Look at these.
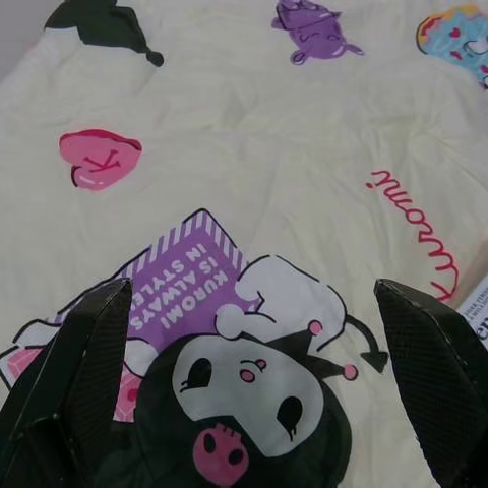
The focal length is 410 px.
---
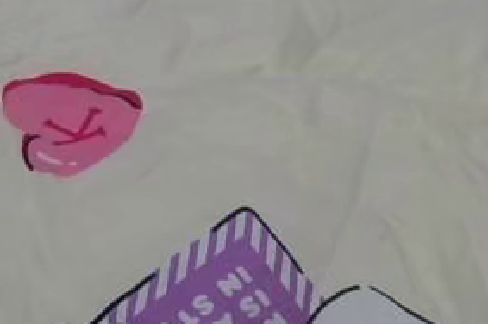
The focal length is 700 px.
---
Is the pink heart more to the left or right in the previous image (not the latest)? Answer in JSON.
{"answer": "left"}
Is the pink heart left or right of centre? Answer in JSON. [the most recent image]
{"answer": "left"}
